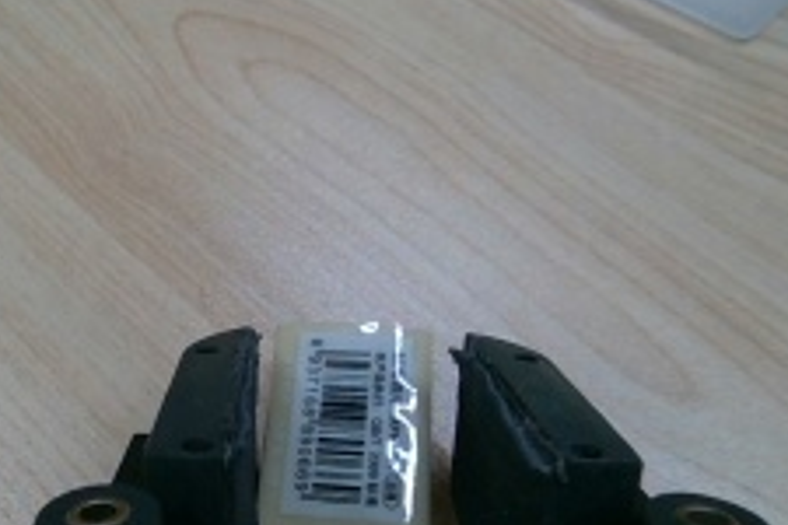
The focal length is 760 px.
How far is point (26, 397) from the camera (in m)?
0.12
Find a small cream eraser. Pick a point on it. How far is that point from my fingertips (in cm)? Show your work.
Where the fingertips would meet: at (356, 415), depth ≈ 11.2 cm
Small cream eraser: at (344, 467), depth ≈ 8.8 cm
Ahead = object depth - fingertip depth = 8.8 - 11.2 = -2.4 cm
Right of the fingertips ≈ -0.3 cm
Down from the fingertips ≈ 0.5 cm
Straight-line distance = √(ahead² + right² + down²) = √((-2.4)² + (-0.3)² + 0.5²) = 2.5 cm
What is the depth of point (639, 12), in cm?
15.8
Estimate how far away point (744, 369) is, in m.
0.12
